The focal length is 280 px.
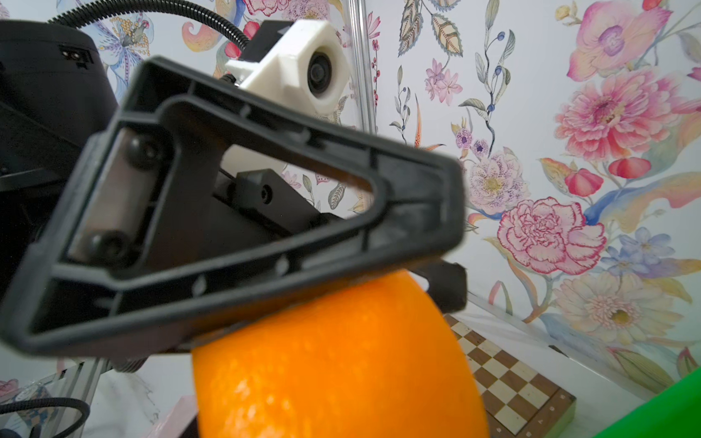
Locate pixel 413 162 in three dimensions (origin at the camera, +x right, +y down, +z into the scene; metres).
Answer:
(0.010, -0.009, 0.048)

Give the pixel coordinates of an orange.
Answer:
(337, 378)

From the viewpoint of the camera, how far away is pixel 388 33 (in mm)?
663

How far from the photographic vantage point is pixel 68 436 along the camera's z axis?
1.376ft

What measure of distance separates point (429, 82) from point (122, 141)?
2.121 feet

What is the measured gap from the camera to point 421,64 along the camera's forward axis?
2.009 ft

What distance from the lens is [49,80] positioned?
105 millimetres

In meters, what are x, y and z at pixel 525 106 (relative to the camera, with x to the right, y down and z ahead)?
(0.285, -0.174, 0.472)

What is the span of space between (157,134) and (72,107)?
9.5 cm

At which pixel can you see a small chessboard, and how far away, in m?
(510, 391), 0.391 m

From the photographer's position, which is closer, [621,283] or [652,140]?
[652,140]

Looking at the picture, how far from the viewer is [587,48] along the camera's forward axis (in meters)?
0.391

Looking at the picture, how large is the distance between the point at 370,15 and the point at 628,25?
51.1 cm

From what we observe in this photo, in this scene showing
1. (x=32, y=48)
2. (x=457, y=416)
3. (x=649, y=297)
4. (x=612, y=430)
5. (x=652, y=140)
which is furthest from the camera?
(x=649, y=297)

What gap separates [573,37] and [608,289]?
13.66 inches

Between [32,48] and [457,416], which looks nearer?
[457,416]

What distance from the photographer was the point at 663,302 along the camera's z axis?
40.2cm

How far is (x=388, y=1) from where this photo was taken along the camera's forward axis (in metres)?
0.634

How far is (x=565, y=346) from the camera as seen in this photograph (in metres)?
0.505
